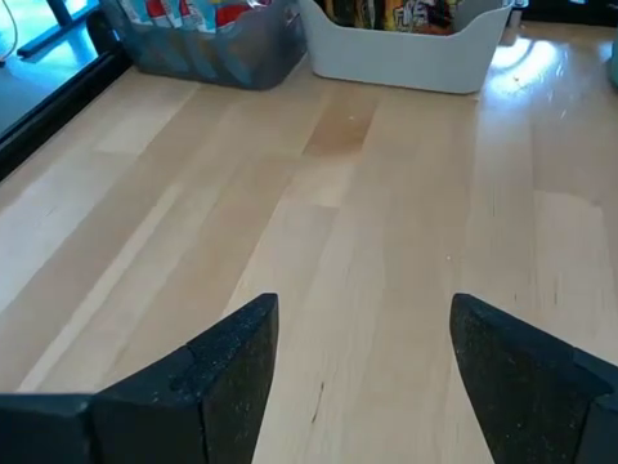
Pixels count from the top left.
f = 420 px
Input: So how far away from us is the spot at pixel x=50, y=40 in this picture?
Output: 2541 mm
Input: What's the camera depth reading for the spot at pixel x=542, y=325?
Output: 245 mm
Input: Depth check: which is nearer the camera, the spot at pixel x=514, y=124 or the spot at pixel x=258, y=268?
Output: the spot at pixel x=258, y=268
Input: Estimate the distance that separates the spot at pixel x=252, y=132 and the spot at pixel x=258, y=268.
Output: 156 mm
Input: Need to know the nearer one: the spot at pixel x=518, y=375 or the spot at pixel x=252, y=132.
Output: the spot at pixel x=518, y=375
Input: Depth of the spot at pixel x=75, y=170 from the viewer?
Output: 369 mm
